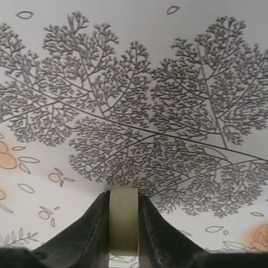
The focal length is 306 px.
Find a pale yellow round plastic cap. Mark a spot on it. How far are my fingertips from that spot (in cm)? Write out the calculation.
Where the fingertips would meet: pixel (123, 200), depth ≈ 14.9 cm
Pale yellow round plastic cap: pixel (124, 231), depth ≈ 13.2 cm
Ahead = object depth − fingertip depth = 13.2 − 14.9 = -1.7 cm
Right of the fingertips ≈ 0.1 cm
Down from the fingertips ≈ 1.1 cm
Straight-line distance = √(ahead² + right² + down²) = √((-1.7)² + 0.1² + 1.1²) = 2.0 cm
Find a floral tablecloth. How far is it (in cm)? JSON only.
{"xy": [133, 78], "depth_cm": 11.4}
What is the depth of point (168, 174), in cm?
13.8
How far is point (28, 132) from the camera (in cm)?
13.4
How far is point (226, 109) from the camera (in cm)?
11.7
